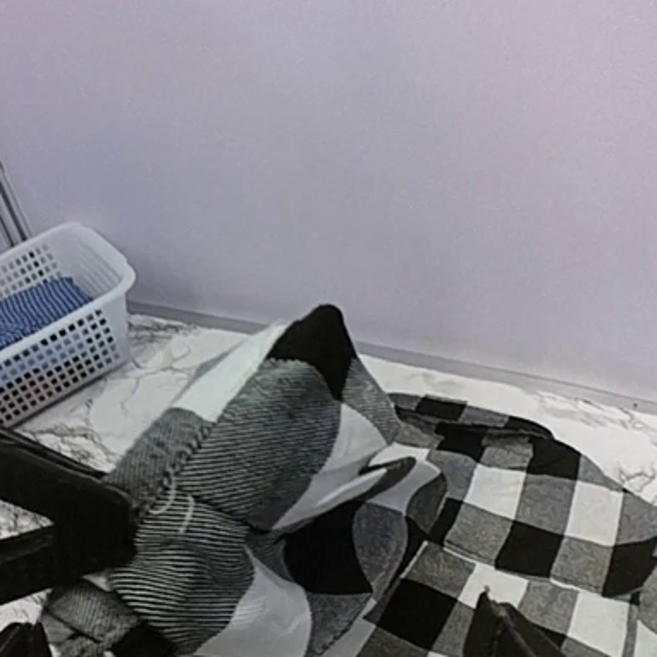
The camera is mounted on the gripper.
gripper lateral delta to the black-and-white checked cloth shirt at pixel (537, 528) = 20.7 cm to the right.
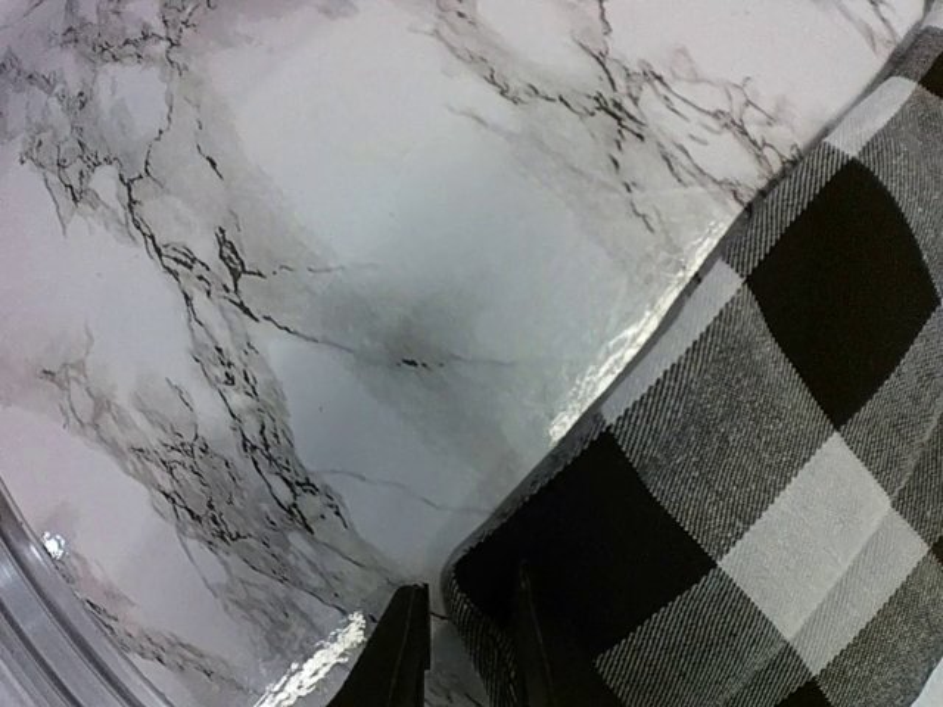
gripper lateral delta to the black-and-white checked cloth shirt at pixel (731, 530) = 5.4 cm to the right.
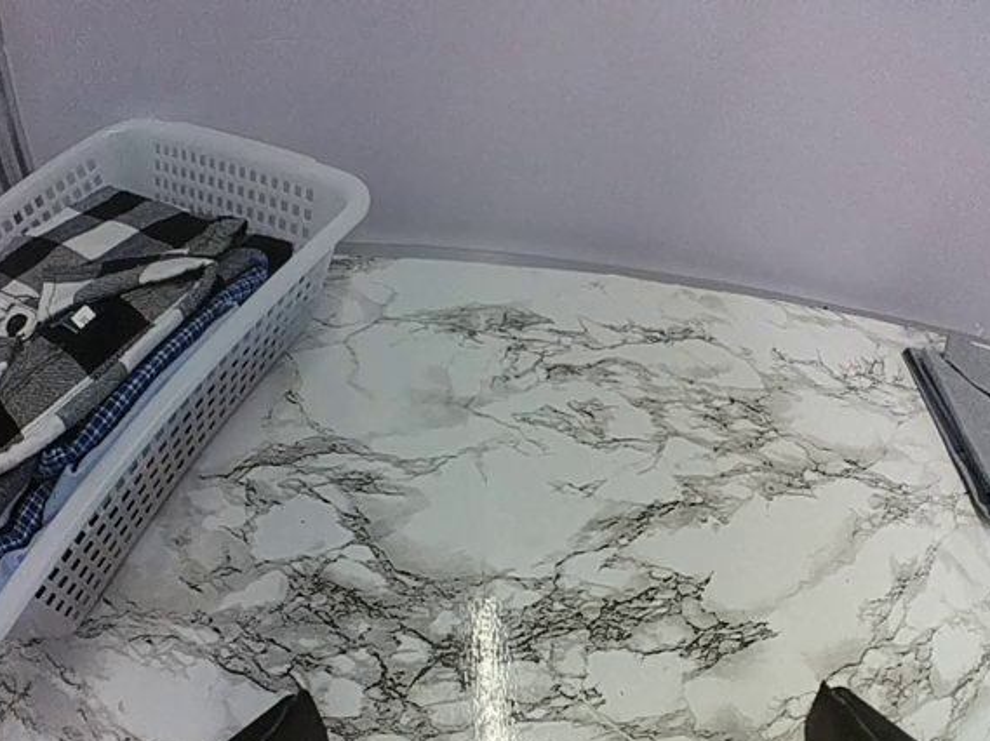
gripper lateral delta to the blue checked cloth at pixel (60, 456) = 20.2 cm to the left.
